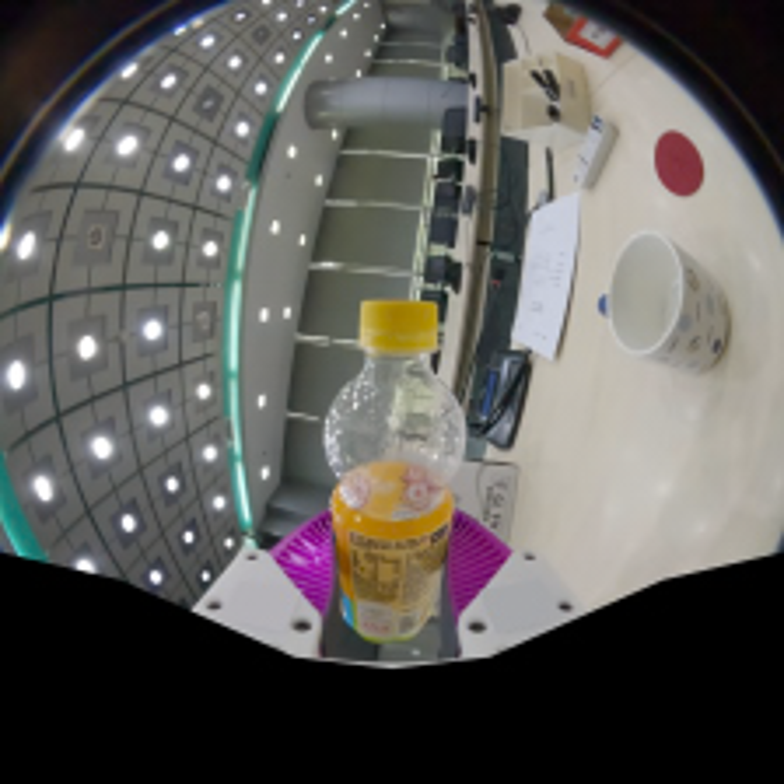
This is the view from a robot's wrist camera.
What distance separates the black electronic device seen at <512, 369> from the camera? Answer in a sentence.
From the lens, the black electronic device seen at <512, 369> is about 58.6 cm away.
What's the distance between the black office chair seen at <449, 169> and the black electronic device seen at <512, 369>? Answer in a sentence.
The actual distance between the black office chair seen at <449, 169> and the black electronic device seen at <512, 369> is close to 573.0 cm.
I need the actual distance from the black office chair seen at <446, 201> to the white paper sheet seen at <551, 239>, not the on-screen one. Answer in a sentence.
Going straight from the black office chair seen at <446, 201> to the white paper sheet seen at <551, 239> covers 496.6 cm.
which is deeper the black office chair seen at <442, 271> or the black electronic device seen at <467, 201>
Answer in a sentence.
From the camera's viewpoint, the farther of the black office chair seen at <442, 271> and the black electronic device seen at <467, 201> is the black office chair.
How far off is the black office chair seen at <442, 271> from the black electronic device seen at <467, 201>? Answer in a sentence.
distance from the black electronic device seen at <467, 201> to the black office chair seen at <442, 271> is roughly 319.8 cm
